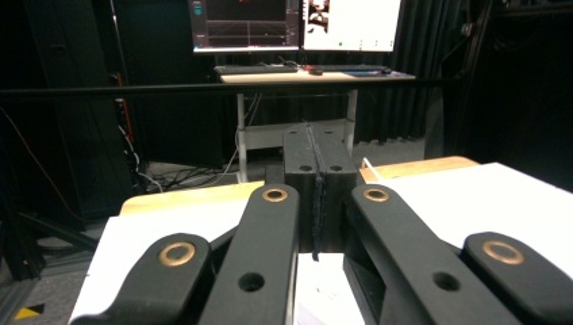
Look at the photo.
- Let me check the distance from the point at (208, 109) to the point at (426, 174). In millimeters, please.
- approximately 1665 mm
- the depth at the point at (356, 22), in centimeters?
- approximately 177.5 cm
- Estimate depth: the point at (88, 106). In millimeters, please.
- approximately 1325 mm
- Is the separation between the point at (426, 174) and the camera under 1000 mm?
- yes
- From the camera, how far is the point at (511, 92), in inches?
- approximately 52.5 in
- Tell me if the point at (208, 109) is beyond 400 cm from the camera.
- no
